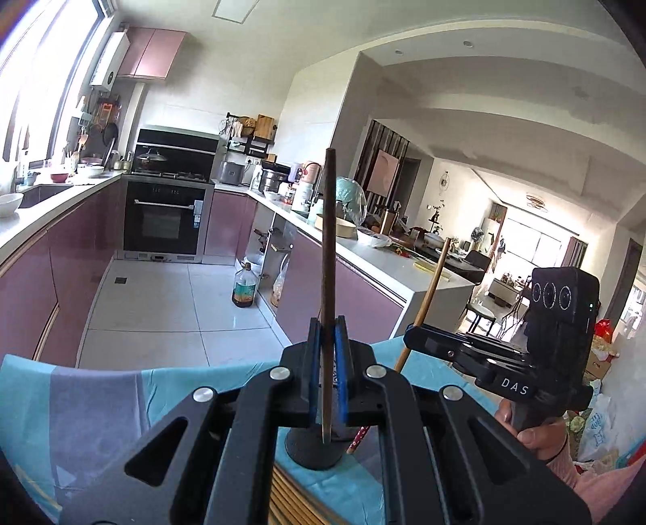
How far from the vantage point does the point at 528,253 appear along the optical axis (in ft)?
14.54

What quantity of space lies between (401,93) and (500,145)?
143.5 centimetres

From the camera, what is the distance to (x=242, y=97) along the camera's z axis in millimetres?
2206

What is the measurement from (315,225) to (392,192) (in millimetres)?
3178

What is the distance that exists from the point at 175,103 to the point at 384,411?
9.562 feet

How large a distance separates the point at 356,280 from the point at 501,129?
8.121ft

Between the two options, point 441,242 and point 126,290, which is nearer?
point 126,290

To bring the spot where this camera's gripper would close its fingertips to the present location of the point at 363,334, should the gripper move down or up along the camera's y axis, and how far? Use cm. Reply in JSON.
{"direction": "down", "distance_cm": 25.6}

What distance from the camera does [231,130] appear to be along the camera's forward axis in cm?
228.2

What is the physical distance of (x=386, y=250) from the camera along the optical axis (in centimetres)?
127.4

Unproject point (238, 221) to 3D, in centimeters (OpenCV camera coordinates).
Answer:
(-83.5, -37.4, 227.9)

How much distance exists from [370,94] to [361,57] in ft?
1.14

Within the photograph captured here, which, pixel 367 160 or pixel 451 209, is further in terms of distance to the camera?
pixel 451 209

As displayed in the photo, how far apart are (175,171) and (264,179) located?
974 millimetres

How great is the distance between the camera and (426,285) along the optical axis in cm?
92.7

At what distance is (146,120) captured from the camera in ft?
5.75

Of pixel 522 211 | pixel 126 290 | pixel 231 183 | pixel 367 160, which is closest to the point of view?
pixel 126 290

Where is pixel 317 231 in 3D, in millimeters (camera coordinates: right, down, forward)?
(-40, -149, 1249)

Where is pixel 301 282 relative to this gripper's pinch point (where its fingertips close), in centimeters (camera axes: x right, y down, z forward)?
(-13.2, 8.7, 122.6)

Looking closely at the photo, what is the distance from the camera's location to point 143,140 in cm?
175.8

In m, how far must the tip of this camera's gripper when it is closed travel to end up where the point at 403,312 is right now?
0.72

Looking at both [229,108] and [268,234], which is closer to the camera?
[268,234]

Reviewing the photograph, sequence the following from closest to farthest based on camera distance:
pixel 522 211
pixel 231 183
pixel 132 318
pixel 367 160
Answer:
pixel 132 318 < pixel 231 183 < pixel 367 160 < pixel 522 211

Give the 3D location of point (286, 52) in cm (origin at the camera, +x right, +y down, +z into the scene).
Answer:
(-39.6, -213.2, 186.0)

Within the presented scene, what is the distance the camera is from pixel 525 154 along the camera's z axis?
2.16m

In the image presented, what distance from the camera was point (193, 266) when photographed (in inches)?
84.38

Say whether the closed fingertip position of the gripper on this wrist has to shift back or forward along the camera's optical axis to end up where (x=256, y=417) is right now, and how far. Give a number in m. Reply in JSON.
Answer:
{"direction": "back", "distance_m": 0.073}
